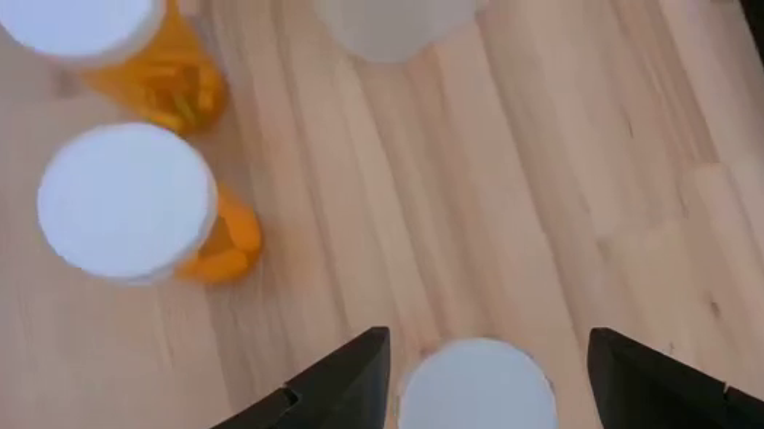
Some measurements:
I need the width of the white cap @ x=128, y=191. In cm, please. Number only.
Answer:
4.7
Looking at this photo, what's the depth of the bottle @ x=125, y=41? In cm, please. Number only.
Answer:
13.8
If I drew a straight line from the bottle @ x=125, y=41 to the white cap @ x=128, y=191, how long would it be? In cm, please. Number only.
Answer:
4.7
